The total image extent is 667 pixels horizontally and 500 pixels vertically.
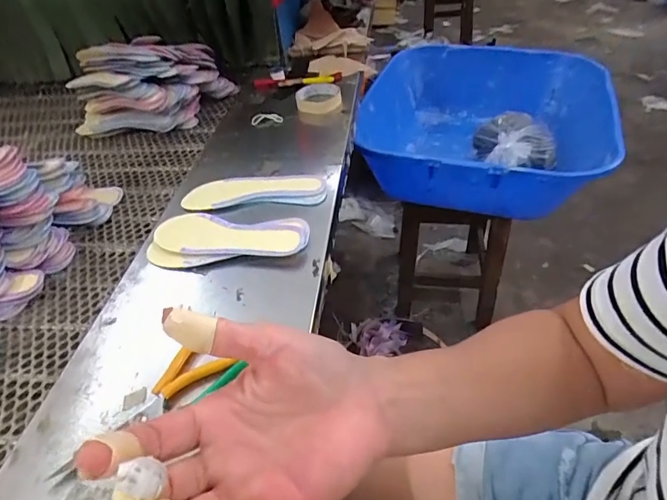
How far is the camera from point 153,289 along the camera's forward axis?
0.490m

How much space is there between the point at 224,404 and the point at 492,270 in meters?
1.056

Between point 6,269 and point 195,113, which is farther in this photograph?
point 195,113

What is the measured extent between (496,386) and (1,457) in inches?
16.48

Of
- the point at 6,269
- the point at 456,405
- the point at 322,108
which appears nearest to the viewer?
the point at 456,405

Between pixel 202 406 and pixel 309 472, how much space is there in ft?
0.192

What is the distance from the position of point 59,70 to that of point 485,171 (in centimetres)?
91.5

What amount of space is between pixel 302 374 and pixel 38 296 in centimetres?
46.7

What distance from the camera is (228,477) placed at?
19.6cm

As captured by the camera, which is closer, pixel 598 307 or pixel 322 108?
pixel 598 307

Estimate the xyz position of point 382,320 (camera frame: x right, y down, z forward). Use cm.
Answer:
(14.3, 20.4, 128.8)

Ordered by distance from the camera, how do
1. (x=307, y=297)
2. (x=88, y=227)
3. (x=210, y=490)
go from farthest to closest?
(x=88, y=227), (x=307, y=297), (x=210, y=490)

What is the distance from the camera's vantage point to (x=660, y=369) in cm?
27.1

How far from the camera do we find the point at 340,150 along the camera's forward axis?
65.9 centimetres

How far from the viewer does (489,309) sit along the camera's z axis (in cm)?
125.4

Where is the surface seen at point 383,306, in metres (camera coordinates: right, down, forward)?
(0.152, 0.173, 1.353)

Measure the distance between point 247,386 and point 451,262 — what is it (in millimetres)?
1337

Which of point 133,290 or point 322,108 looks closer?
point 133,290

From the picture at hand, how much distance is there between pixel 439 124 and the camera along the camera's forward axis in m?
1.210

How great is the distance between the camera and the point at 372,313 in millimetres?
1354

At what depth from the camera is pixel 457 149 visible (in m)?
1.191

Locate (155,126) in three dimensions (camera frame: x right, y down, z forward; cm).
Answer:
(-31.9, -22.2, 79.4)

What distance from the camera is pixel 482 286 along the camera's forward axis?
119.2cm
